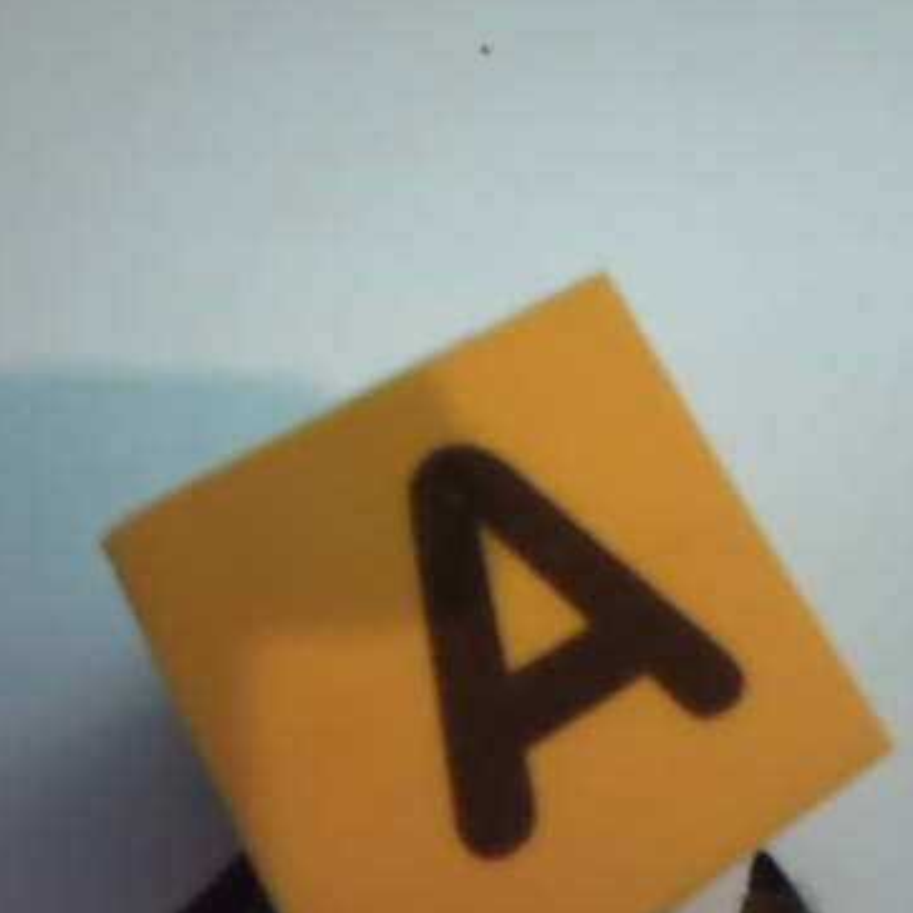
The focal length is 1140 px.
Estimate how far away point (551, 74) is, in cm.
16.5
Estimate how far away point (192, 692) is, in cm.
8.0
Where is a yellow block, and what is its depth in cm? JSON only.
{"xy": [490, 654], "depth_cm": 8.4}
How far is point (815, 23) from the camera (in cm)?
17.6
